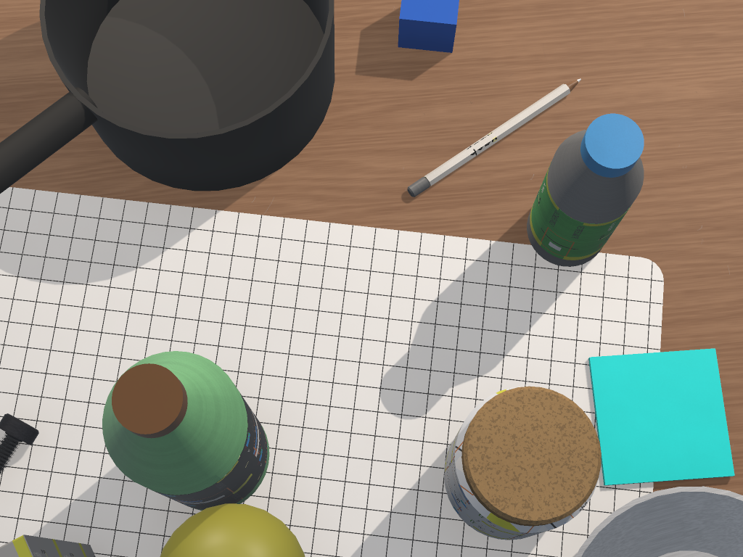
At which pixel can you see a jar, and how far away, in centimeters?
(522, 463), 57.0 centimeters

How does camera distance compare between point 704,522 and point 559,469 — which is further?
point 704,522

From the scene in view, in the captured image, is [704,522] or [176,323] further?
[176,323]

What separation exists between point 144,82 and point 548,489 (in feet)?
1.24

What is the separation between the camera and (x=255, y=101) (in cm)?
74.3

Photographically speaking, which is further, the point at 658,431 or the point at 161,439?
the point at 658,431

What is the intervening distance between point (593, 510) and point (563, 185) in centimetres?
19.9

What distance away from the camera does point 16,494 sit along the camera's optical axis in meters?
0.68

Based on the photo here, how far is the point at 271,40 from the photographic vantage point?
754 mm

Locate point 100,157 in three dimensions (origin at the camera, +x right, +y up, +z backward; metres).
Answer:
(-0.174, 0.078, -0.737)

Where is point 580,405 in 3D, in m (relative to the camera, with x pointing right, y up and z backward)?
(0.127, -0.077, -0.694)

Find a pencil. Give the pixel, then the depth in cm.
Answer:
(490,138), 73.3 cm

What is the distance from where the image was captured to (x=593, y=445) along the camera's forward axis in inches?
22.52

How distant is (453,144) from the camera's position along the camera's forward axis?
2.428ft

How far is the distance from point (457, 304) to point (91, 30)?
29.7 cm

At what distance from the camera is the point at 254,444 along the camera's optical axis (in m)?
0.60

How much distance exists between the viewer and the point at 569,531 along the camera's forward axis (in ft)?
2.21

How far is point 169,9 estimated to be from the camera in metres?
0.76

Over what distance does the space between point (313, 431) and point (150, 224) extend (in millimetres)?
168
